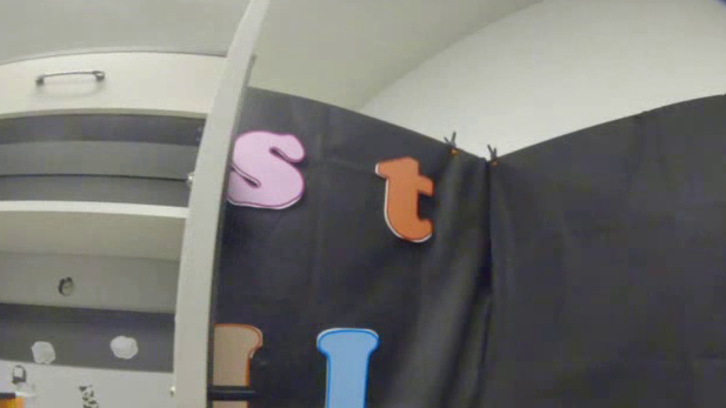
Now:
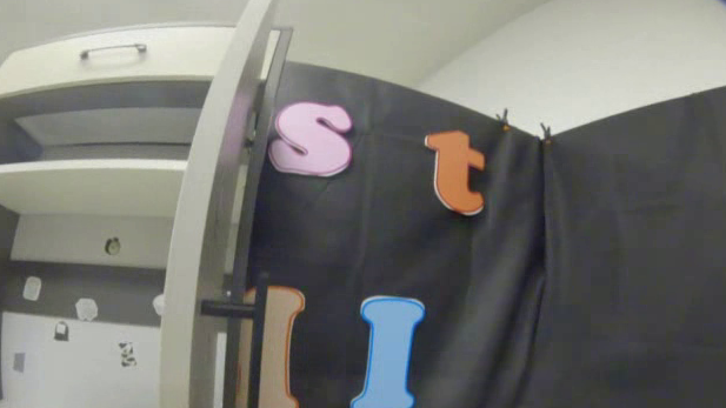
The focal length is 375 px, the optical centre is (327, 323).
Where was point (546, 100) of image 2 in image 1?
[493, 121]
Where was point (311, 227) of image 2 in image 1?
[265, 261]
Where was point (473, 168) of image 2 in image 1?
[422, 195]
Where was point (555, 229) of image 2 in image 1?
[503, 253]
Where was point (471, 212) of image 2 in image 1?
[420, 239]
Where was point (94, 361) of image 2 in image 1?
[55, 405]
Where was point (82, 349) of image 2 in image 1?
[42, 393]
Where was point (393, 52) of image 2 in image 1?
[340, 74]
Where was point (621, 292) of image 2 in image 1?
[570, 311]
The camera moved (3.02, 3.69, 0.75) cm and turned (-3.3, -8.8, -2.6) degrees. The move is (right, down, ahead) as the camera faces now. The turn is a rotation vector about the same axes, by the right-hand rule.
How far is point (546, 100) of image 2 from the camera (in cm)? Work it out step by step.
Same point in image 1: (493, 121)
Lens distortion: too large to triangulate
Depth by eye ~ 100.3 cm
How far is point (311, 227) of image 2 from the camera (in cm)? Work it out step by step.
Same point in image 1: (265, 261)
Lens distortion: too large to triangulate
Depth by eye ~ 88.4 cm
